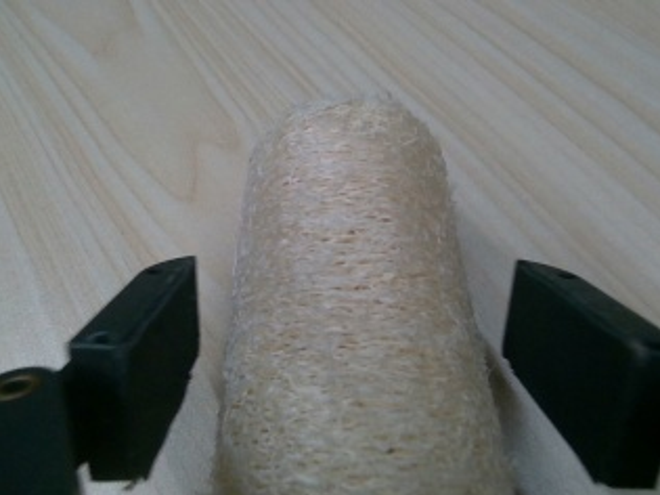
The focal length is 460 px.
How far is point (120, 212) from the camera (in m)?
0.137
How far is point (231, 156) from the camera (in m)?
0.145
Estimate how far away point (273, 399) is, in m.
0.065
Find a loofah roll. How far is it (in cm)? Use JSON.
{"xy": [361, 424], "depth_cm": 6.0}
